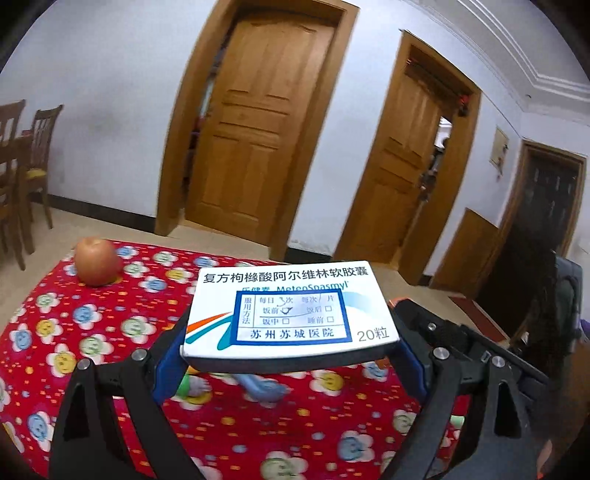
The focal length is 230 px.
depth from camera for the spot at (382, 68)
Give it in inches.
I'd estimate 44.6 in.
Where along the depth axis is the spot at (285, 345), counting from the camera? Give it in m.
Its depth is about 0.081 m.
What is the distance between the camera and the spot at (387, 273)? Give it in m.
That's 2.018 m.
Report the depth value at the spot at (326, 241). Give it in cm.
It's about 164.6 cm away.
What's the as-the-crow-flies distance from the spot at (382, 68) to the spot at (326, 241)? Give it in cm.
Looks like 136.9 cm.
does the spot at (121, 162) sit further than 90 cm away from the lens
yes
